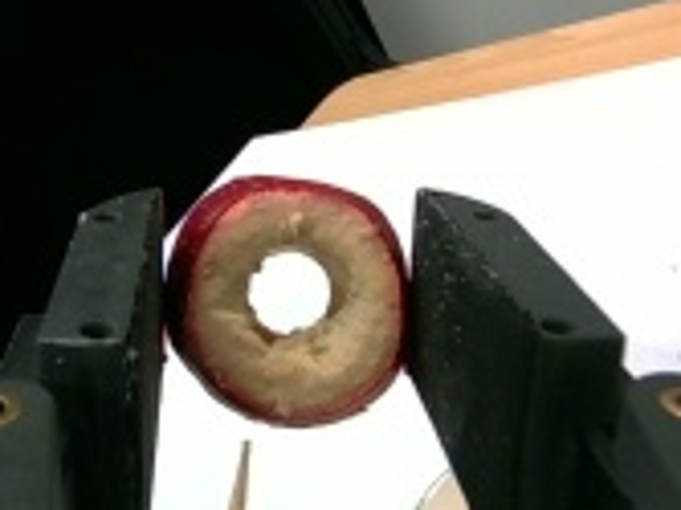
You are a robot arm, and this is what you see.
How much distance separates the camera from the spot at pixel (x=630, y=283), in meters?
Approx. 0.323 meters
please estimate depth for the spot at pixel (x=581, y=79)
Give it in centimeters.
Approx. 45.2 centimeters
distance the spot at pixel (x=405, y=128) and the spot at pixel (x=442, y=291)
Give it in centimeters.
Approx. 43.3 centimeters
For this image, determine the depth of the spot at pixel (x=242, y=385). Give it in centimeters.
Approx. 8.6 centimeters
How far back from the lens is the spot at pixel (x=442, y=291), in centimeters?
Approx. 9.3 centimeters
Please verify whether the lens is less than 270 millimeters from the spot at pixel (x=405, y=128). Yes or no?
No
